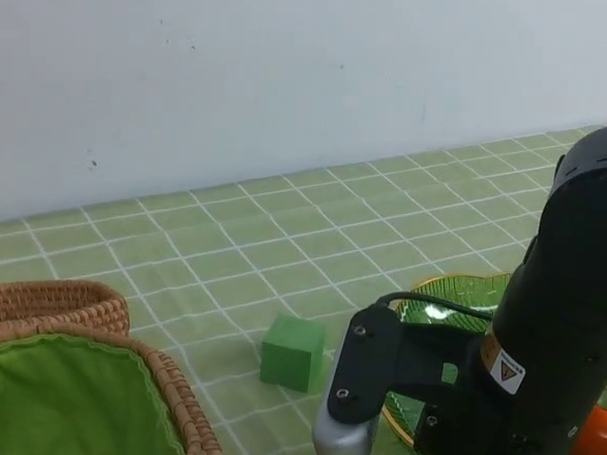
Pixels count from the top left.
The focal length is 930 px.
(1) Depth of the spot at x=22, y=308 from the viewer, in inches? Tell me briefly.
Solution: Close to 22.8 inches.
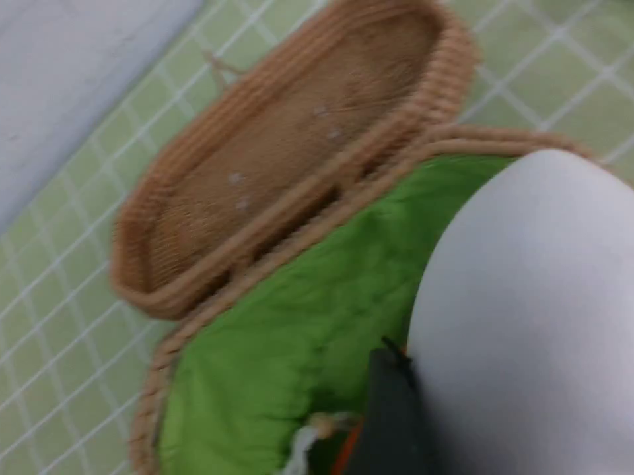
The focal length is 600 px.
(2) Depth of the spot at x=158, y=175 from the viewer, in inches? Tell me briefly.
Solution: Close to 17.9 inches.
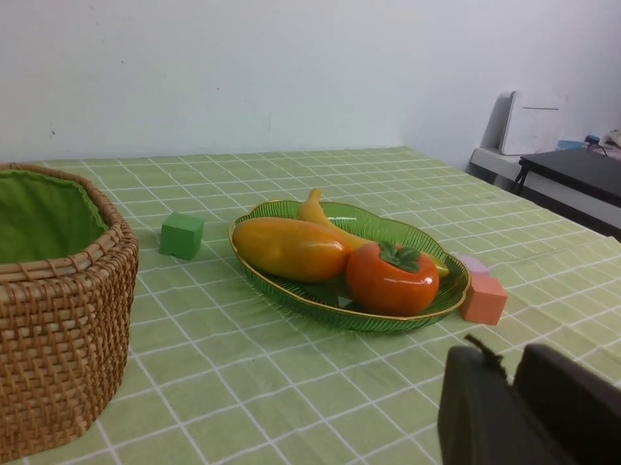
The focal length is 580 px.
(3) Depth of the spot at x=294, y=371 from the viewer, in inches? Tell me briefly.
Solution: Close to 17.6 inches.
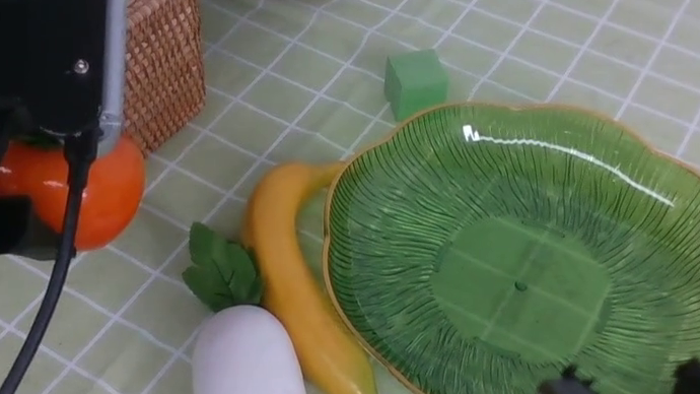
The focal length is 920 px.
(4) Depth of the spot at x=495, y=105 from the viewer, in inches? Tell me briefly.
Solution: Close to 24.6 inches.
